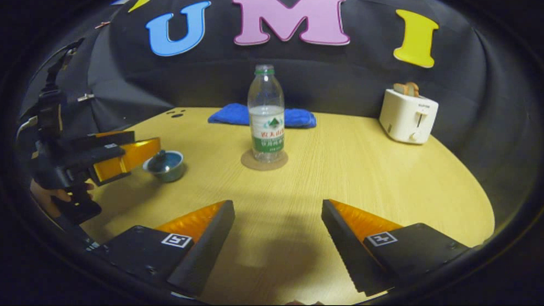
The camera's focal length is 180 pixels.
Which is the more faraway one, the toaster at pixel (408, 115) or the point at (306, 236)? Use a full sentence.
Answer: For the toaster at pixel (408, 115) versus the point at (306, 236), the deeper object is the toaster at pixel (408, 115).
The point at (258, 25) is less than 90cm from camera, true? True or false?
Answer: true
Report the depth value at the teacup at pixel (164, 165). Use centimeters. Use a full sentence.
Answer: From the viewpoint of this photo, the teacup at pixel (164, 165) is 29.0cm away.
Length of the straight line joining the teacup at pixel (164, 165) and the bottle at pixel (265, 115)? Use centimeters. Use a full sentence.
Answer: Measured point to point, the teacup at pixel (164, 165) and the bottle at pixel (265, 115) are 21.2cm apart.
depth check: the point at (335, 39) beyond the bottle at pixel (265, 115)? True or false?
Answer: true
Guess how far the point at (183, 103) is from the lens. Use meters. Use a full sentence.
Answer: The range from the camera to the point at (183, 103) is 0.729m.
